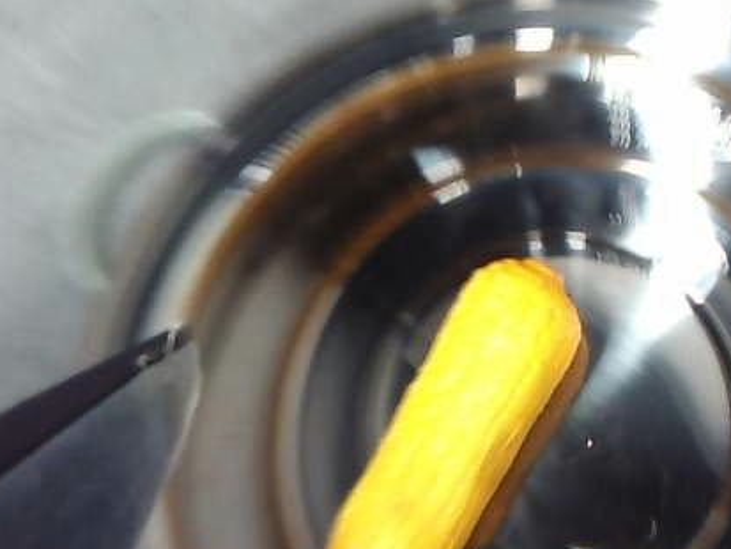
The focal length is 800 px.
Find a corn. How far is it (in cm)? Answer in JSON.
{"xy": [507, 349], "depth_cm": 24.8}
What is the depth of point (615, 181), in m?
0.29
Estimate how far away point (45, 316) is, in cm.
39.1
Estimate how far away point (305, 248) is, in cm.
27.1
